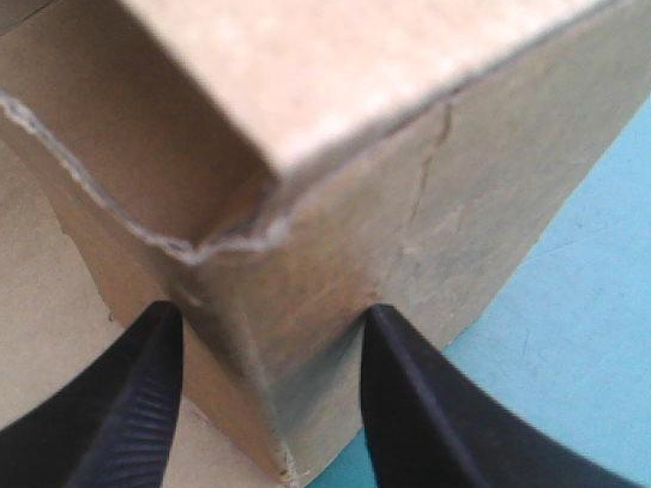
Input: Should the TCP slide left or right to align with the teal-green cover at x=567, y=326?
Output: Right.
Input: How much more forward travel do the fingers need to be level with the teal-green cover at x=567, y=326?
Output: About 97 mm.
